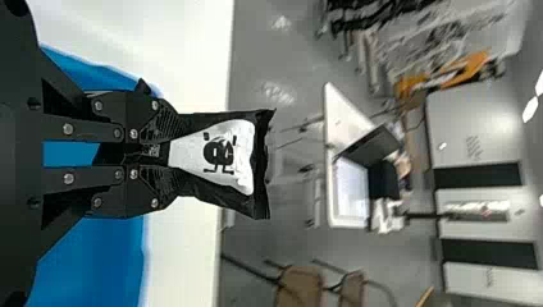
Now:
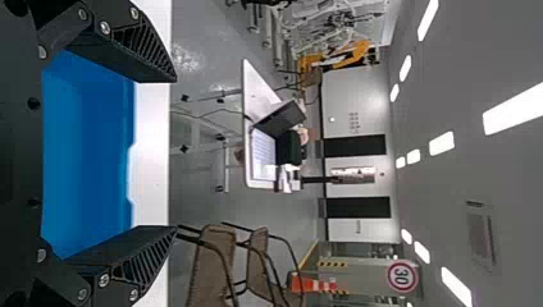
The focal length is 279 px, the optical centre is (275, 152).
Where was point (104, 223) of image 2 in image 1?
[115, 278]
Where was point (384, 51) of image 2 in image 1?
[510, 61]
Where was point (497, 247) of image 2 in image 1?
out of view
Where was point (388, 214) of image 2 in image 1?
[534, 265]
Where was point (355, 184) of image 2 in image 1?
[480, 223]
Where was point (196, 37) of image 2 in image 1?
[285, 71]
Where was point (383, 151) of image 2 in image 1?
[518, 182]
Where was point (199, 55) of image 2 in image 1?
[289, 87]
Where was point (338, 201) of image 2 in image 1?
[458, 243]
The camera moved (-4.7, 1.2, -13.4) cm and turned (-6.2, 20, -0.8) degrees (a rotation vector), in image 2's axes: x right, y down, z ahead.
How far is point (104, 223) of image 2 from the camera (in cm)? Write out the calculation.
Same point in image 1: (115, 278)
Lens distortion: small
With the camera's turn undone = (115, 278) rotated by (6.2, -20, 0.8) degrees = (-43, 274)
Parallax in x = -43 - 104 = -147 px
Pixels from centre = -43 - 275 = -318 px
Depth = (focal length * move right - pixels from centre * move ahead) / parallax = (279 * (-4.7) - (-318) * (-13.4)) / (-147) = (-1311.3 - 4261.2) / (-147) = -5572.5 / (-147) = 37.9 cm
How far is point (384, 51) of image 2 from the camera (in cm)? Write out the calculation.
Same point in image 1: (510, 61)
Lens distortion: small
With the camera's turn undone = (510, 61) rotated by (6.2, -20, 0.8) degrees = (383, 49)
Parallax in y = 49 - 51 = -2 px, too small to triangulate
Estimated depth: about 745.7 cm
